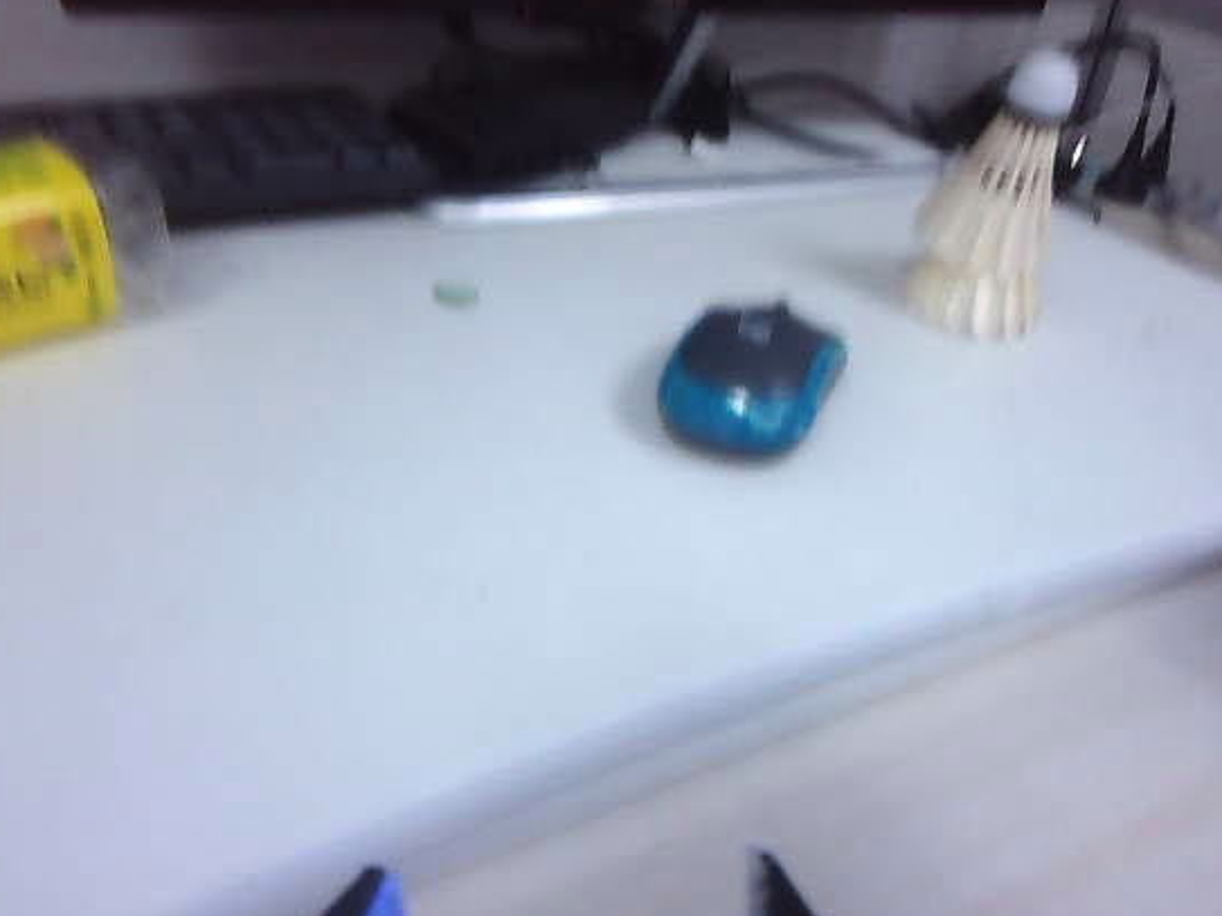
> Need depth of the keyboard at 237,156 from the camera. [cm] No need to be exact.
~44 centimetres
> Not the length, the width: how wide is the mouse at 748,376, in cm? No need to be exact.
~5 centimetres
